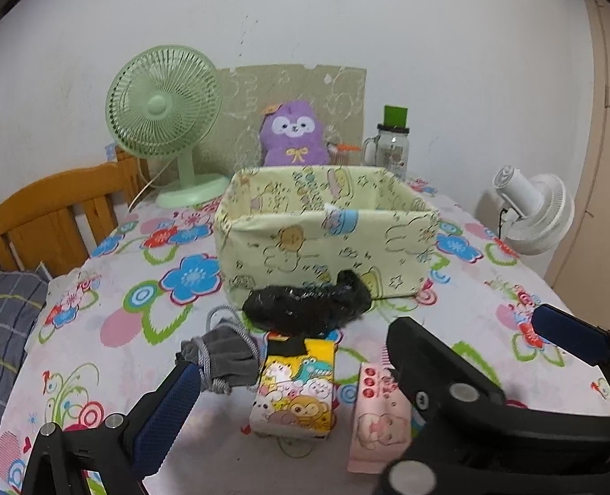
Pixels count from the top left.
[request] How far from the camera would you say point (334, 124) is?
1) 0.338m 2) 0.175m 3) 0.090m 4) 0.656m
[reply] 4
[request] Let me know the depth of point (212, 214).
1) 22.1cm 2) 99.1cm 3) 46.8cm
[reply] 3
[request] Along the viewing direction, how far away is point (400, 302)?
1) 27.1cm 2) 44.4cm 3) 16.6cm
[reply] 1
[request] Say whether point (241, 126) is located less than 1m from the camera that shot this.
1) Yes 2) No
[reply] 1
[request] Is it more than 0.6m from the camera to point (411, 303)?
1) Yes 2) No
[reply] 2
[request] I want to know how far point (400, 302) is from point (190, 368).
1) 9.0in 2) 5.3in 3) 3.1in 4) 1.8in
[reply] 1
